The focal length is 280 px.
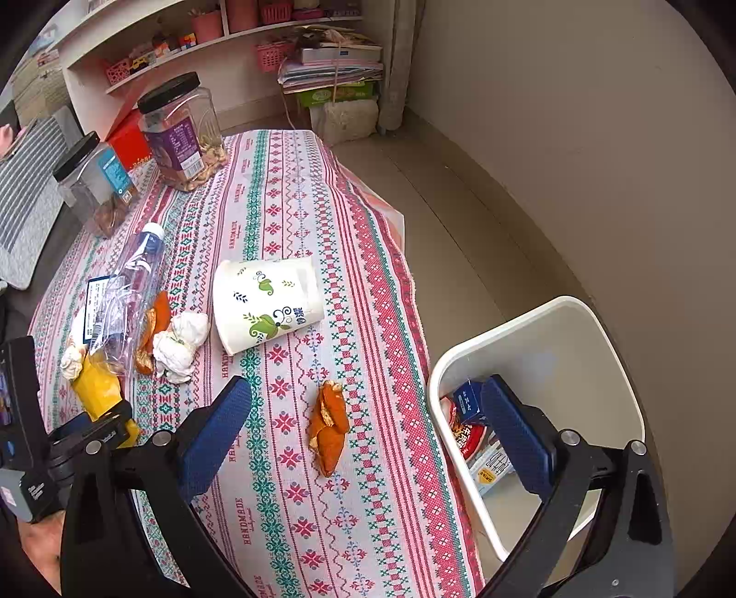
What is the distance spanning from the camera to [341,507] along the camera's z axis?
0.555 feet

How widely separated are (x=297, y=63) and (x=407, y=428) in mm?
978

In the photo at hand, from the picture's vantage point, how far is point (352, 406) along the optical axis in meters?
0.21

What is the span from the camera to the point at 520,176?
570 millimetres

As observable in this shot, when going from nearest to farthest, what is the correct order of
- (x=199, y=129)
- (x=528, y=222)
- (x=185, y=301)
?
(x=185, y=301), (x=199, y=129), (x=528, y=222)

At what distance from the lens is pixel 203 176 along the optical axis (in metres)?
0.35

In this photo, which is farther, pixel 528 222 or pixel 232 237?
pixel 528 222

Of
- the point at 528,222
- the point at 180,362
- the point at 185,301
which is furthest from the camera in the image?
the point at 528,222

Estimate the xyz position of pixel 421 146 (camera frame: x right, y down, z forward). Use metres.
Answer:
(0.183, -0.535, 0.870)

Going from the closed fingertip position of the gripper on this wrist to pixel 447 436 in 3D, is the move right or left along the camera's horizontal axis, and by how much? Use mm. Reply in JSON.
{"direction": "right", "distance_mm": 60}

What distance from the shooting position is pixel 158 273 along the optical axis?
273mm

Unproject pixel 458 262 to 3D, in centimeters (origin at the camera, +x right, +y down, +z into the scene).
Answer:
(20.6, -8.6, 62.4)

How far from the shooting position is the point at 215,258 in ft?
0.92

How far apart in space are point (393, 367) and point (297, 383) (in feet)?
0.26

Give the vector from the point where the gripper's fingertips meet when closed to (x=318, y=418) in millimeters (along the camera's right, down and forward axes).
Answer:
(-38, 49, 62)

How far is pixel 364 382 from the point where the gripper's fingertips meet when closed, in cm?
9.6

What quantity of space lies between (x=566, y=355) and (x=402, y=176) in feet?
2.21

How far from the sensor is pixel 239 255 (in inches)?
11.03

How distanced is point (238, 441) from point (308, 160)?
36.5cm

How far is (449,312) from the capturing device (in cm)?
55.8

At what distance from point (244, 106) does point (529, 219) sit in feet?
3.92

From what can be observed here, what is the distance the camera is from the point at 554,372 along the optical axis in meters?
0.32

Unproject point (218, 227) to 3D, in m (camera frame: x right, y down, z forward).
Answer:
(-0.183, -0.089, 0.303)

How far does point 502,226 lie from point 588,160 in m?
0.33

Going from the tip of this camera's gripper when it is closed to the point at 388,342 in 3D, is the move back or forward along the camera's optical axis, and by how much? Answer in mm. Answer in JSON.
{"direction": "forward", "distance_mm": 107}

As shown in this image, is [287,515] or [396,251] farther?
[396,251]

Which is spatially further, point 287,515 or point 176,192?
point 176,192
